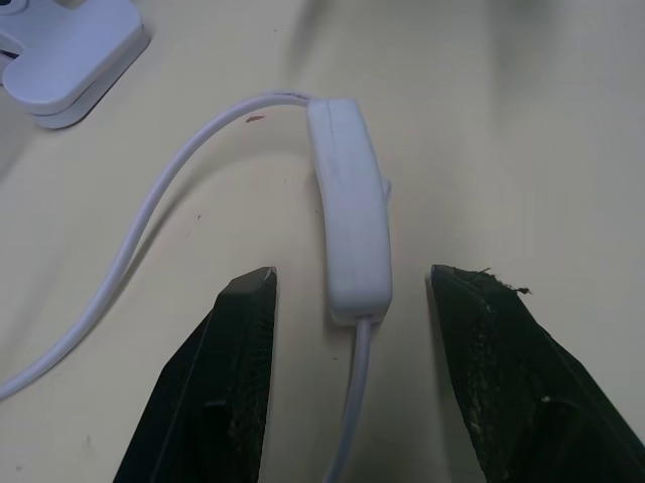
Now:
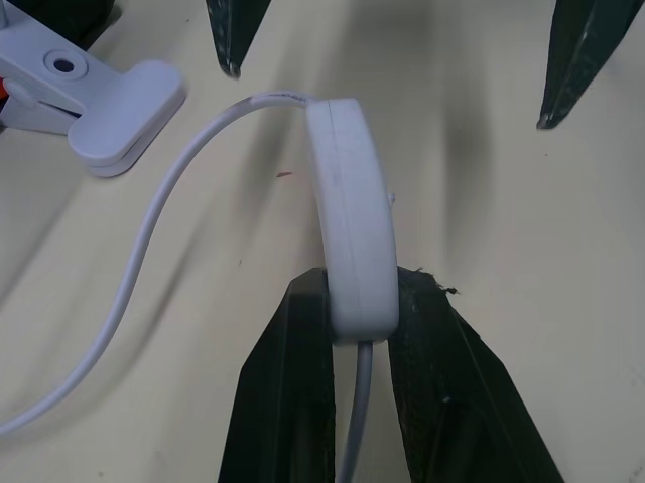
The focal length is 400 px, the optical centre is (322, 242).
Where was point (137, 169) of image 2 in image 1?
[92, 119]
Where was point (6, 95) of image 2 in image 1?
out of view
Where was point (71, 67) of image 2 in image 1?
[7, 1]
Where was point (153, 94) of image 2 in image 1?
[108, 32]
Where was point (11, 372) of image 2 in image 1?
out of view
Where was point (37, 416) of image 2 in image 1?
out of view
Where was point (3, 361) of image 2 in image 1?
out of view
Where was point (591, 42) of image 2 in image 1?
out of view
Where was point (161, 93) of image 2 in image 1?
[118, 31]
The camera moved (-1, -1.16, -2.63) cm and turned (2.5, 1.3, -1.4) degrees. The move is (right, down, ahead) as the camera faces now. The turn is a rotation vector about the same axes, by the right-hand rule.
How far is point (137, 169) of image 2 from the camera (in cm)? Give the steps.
Same point in image 1: (92, 119)
Lens distortion: small
Corrected for the turn = (92, 119) rotated by (-2.5, -1.3, 1.4) degrees = (86, 131)
Parallax in x = 86 - 137 = -51 px
Pixels from centre = 86 - 322 = -236 px
Depth = (focal length × move right - pixels from centre × move ahead) / parallax = (400 × (-1) - (-236) × (-2.63)) / (-51) = (-400 - 620.68) / (-51) = -1020.68 / (-51) = 20.0 cm
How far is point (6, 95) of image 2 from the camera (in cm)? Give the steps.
Same point in image 1: out of view, so can't triangulate
Depth by eye ≈ 20.7 cm
